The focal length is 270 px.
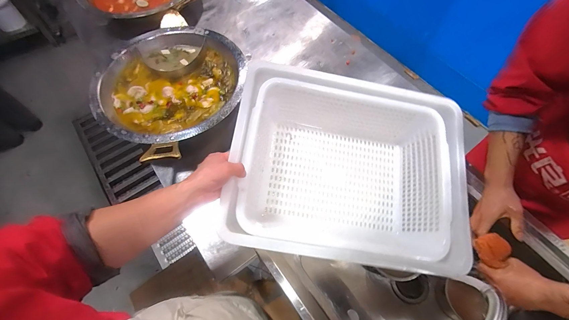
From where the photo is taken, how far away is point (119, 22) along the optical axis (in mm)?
945

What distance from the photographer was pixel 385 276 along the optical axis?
81.9 centimetres

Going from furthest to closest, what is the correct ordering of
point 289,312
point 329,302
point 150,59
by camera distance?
point 289,312
point 150,59
point 329,302

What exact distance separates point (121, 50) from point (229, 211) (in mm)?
671

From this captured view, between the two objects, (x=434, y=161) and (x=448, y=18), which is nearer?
(x=434, y=161)

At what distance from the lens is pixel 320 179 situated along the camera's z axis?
0.678m

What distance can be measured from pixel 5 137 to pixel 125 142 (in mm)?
714

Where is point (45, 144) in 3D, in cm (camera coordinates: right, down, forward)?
(-158.6, -10.5, 177.7)

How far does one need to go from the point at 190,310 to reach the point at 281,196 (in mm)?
311

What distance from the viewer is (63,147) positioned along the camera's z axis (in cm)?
182.0

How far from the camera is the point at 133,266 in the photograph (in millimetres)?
1288

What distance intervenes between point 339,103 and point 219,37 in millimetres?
455

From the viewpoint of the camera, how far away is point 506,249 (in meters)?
0.557

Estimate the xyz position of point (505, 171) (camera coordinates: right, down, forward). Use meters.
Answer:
(0.489, 0.026, 0.594)

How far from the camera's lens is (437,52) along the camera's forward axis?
201.5 cm

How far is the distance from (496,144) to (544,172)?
0.174 meters

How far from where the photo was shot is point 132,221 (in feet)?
1.336

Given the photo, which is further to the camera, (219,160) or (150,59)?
(150,59)

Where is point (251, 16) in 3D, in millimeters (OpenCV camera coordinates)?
(-125, -541, 1014)

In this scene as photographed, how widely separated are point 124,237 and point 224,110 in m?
0.401

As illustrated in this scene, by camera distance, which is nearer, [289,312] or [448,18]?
[289,312]

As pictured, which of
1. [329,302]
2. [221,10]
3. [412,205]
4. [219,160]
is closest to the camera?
[219,160]

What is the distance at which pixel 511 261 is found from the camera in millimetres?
563
